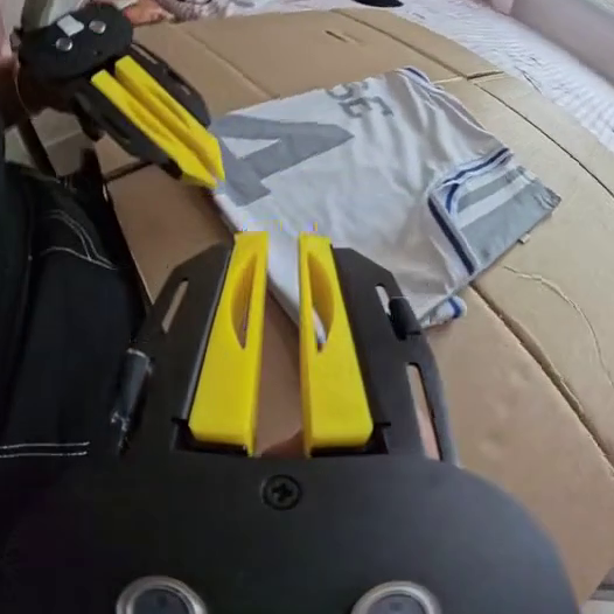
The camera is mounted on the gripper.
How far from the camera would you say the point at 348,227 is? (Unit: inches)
15.8 in
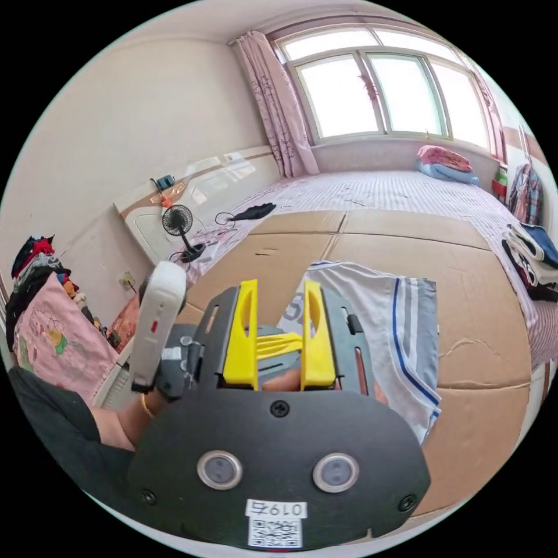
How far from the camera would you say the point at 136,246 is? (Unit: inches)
45.8 in
